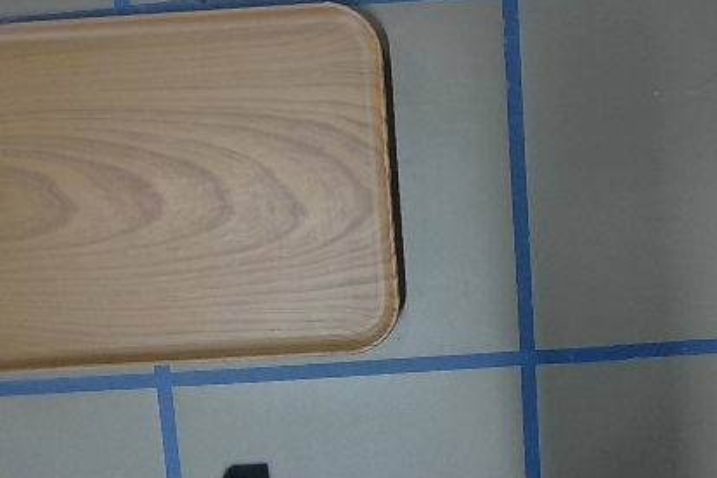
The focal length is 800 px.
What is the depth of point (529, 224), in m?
0.515
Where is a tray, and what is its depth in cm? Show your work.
Position in the image: (156, 186)
Edge pixels: (136, 16), (158, 360)
Apparent span = sqrt((158 - 136)^2 + (360 - 16)^2) = 345 px
Actual span ≈ 22.2 cm
Distance from the camera = focal length * actual span / apparent span = 800 * 22.2 / 345 = 51.5 cm
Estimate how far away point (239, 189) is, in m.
0.512
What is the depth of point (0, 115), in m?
0.507
